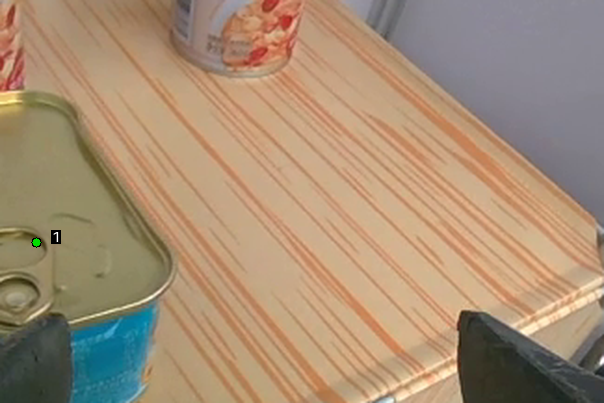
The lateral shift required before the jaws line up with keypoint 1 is 6.0 cm to the left.
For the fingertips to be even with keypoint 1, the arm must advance 4.0 cm.
